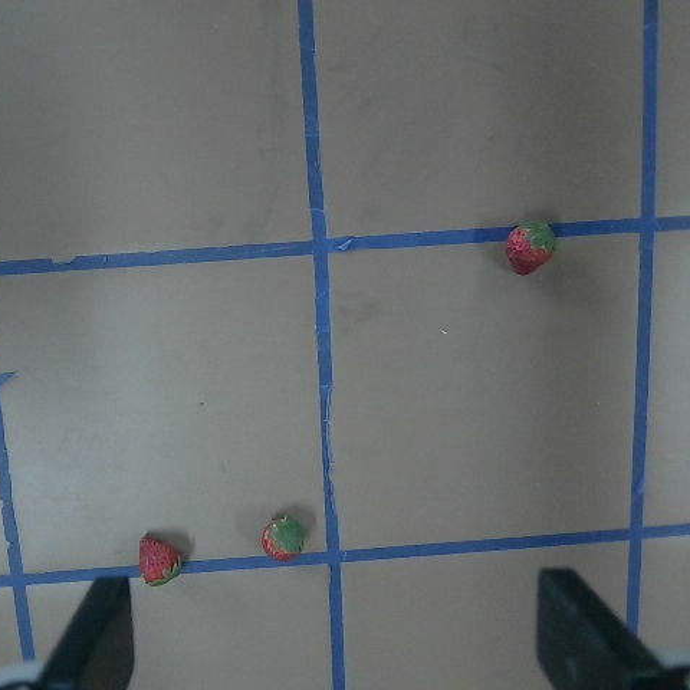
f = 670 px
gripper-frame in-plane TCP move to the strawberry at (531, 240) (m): right by 0.154 and up by 0.098
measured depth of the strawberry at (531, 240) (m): 0.449
